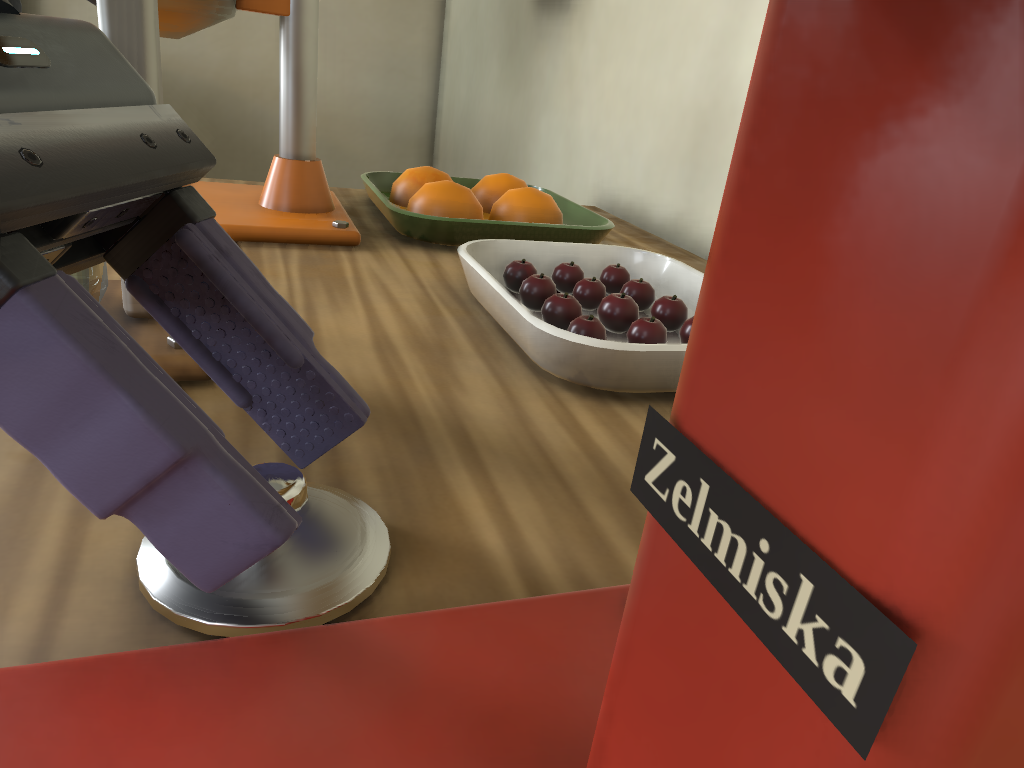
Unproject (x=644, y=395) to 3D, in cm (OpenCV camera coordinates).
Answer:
(6.4, 0.6, 35.2)

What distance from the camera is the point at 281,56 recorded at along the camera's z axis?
0.542 m

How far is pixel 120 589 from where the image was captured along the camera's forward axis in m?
0.188

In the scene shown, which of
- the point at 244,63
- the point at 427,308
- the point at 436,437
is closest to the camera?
the point at 436,437

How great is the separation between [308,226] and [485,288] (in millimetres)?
193

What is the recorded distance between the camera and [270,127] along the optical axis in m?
1.443

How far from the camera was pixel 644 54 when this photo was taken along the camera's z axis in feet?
2.484

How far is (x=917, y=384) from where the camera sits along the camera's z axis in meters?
0.060

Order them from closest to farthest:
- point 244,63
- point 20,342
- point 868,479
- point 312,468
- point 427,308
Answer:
1. point 868,479
2. point 20,342
3. point 312,468
4. point 427,308
5. point 244,63

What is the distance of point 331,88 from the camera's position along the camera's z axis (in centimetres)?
145.0

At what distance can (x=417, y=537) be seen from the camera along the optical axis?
0.225 metres

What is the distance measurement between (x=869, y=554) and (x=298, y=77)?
57.1 centimetres

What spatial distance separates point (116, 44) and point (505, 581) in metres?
0.250

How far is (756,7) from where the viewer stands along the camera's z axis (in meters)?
0.594

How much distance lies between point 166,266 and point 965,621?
0.205m

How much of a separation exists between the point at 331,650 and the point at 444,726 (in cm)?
3.2

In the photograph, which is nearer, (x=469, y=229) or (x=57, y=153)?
(x=57, y=153)

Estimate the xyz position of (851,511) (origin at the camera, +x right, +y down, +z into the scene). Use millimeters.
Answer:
(31, 12, 66)

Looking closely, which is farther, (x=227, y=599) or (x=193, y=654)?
(x=227, y=599)

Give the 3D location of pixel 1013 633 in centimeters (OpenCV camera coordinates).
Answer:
(4.2, 2.1, 6.0)

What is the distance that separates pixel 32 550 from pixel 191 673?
0.079 meters

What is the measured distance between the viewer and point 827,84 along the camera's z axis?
0.068m

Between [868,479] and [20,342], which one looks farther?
[20,342]
